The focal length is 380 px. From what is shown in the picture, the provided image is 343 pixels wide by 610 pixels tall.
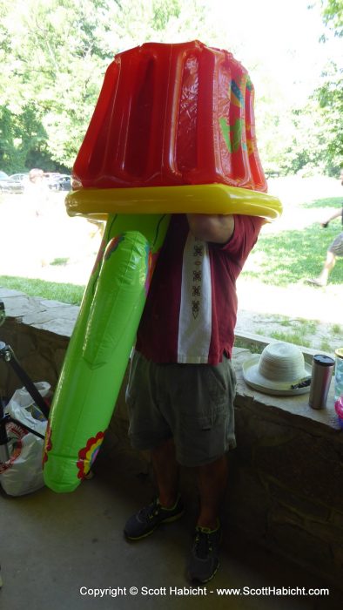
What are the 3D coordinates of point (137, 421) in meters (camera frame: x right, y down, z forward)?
(-0.12, 0.43, 1.39)

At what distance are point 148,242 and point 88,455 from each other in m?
0.60

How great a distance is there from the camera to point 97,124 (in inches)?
46.1

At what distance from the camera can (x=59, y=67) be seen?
513cm

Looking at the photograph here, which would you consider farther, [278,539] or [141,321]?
[278,539]

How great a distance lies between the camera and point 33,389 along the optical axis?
5.93 feet

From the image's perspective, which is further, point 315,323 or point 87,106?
point 87,106

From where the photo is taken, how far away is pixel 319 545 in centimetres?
143

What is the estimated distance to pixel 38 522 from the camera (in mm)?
1738

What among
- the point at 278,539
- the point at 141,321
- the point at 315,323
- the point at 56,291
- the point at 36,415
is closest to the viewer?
the point at 141,321

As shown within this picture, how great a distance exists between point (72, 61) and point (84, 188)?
508cm

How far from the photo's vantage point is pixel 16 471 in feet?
6.02

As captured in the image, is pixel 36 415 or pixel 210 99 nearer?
pixel 210 99

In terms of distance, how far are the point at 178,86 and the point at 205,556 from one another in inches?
64.3

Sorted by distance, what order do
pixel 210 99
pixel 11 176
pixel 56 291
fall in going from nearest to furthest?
pixel 210 99, pixel 56 291, pixel 11 176

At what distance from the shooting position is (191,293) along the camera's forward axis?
3.83ft

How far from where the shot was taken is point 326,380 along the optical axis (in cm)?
136

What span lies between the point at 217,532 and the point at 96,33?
17.7 ft

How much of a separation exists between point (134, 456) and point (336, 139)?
203 cm

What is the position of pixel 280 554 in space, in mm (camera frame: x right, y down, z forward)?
(443, 1011, 1541)

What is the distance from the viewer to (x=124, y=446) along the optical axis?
2.03 metres

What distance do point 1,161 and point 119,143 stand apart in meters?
7.77

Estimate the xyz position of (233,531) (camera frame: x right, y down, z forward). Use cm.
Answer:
(27, 98, 165)
